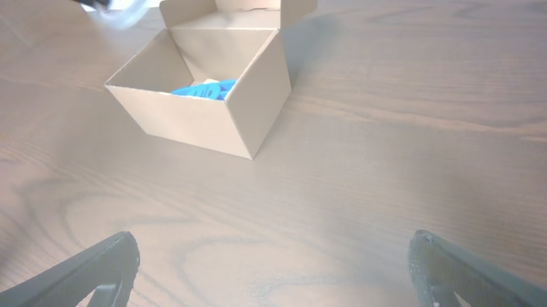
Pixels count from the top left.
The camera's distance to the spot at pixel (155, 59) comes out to 407 mm.
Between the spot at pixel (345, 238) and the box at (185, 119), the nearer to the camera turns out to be the spot at pixel (345, 238).
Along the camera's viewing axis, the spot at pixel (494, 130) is 299 mm out.
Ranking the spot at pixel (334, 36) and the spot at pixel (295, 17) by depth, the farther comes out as the spot at pixel (334, 36).
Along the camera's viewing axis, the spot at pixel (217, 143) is 353 mm out.
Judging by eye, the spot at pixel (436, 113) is 330 mm from the camera.
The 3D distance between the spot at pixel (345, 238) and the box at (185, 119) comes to 226 mm.
